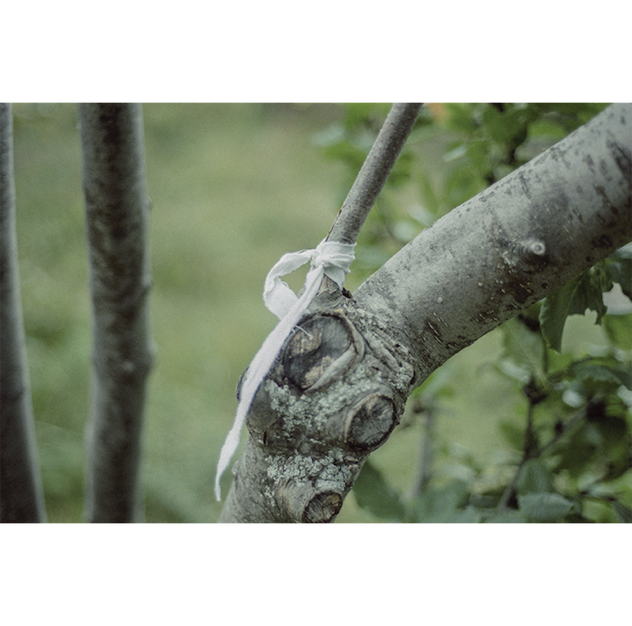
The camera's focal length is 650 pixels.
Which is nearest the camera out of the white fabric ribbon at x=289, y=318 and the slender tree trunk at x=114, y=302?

white fabric ribbon

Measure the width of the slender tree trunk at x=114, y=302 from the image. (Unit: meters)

0.049

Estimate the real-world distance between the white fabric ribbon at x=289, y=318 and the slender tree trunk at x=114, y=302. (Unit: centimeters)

24.6

